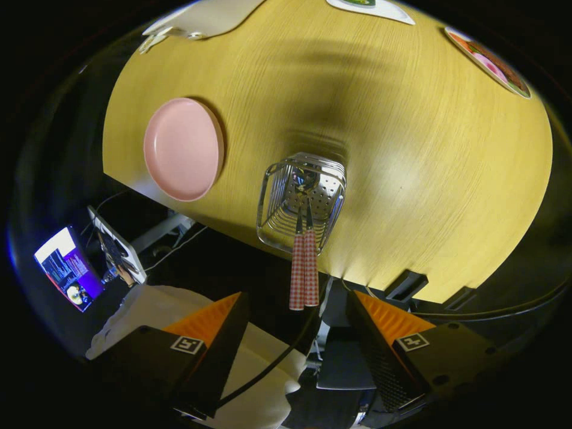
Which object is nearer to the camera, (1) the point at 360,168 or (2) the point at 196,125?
(1) the point at 360,168

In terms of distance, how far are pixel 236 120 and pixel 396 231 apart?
0.31m

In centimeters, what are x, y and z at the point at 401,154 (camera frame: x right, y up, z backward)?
(14.9, 9.2, -21.6)

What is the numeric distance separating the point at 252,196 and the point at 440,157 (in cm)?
29.2

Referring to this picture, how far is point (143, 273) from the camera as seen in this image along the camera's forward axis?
72.6 centimetres

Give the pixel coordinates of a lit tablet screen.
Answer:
(68,268)

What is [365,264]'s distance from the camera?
1.006ft

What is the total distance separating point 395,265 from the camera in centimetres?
29.1

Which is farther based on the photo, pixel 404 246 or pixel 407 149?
pixel 404 246

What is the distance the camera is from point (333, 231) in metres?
0.30

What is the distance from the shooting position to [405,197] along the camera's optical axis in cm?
23.8

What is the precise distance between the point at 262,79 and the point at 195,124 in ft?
0.46

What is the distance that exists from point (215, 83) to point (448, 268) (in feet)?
1.81

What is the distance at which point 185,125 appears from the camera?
0.28 metres

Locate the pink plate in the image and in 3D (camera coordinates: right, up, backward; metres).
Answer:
(184,149), at (-0.185, 0.137, -0.307)

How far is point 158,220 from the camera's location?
3.982 feet

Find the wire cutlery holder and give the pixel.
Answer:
(301, 202)

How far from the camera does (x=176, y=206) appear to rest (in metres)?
0.38

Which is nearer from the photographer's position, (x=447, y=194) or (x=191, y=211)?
(x=447, y=194)

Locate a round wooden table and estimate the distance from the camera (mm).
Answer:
[403,178], 228 mm

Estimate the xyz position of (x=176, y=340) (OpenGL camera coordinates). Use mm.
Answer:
(-53, -67, -63)
